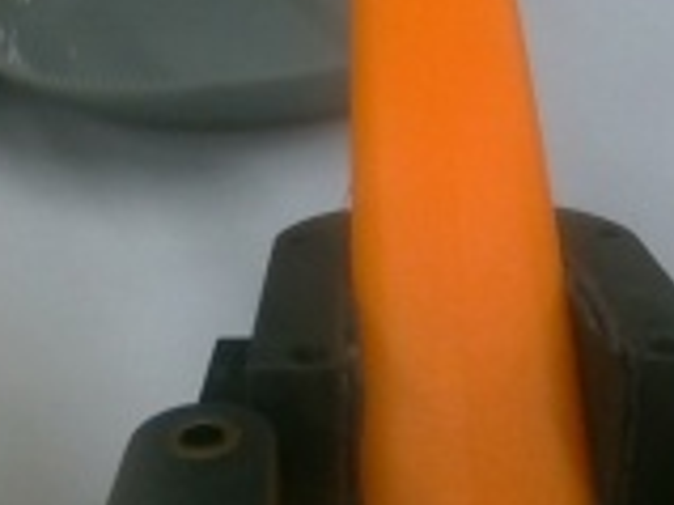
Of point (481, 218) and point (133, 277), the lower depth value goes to point (481, 218).
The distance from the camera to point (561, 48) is 11.4 inches.
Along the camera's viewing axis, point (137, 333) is 9.1 inches out.
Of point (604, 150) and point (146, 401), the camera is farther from point (604, 150).
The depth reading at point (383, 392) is 3.3 inches.
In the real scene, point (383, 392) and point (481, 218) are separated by 0.7 inches, point to point.
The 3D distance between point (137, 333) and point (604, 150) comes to 5.4 inches.
